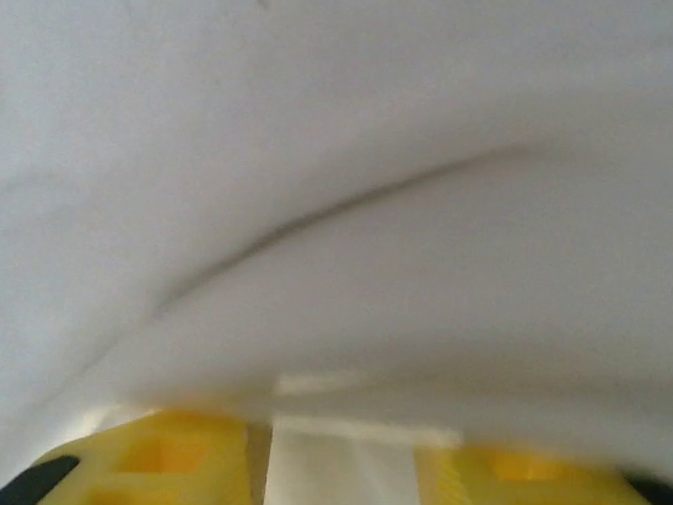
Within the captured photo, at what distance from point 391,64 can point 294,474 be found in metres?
0.09

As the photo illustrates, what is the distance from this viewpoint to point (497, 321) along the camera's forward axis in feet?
0.29

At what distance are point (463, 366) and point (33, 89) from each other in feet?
0.33

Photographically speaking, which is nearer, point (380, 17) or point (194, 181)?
point (380, 17)

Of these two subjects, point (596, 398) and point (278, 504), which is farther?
point (278, 504)

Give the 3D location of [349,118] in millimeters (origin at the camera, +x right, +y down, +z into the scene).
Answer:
(2, -23, 83)

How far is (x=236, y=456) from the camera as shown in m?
0.07

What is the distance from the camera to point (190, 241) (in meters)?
0.10

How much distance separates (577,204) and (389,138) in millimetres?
33

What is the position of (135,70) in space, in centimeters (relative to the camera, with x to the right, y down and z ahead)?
(-3.8, -3.4, 9.0)

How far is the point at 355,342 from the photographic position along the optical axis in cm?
9.6

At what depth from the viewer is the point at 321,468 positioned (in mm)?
112

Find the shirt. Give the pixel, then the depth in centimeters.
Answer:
[339, 125], 8.4 centimeters

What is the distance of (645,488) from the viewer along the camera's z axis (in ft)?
0.20

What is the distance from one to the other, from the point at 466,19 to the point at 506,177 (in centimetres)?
2.6

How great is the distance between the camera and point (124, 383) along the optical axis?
117 mm

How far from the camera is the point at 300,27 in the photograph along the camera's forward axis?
0.260 ft

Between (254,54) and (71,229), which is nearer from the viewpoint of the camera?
(254,54)
